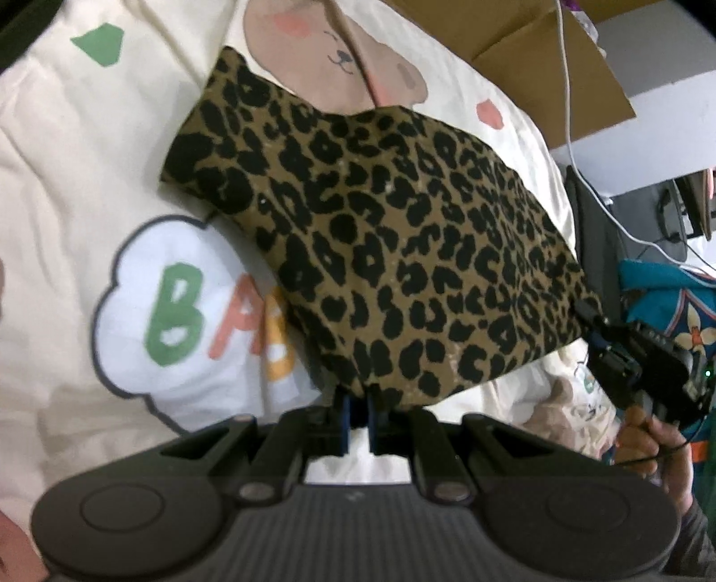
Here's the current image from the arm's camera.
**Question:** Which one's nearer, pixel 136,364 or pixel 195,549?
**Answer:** Pixel 195,549

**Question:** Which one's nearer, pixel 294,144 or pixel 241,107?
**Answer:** Pixel 241,107

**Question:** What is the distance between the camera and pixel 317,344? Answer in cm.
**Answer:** 15.3 cm

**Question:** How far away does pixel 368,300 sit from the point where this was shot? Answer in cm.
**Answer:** 16.7 cm

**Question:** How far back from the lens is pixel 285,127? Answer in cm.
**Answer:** 16.6 cm

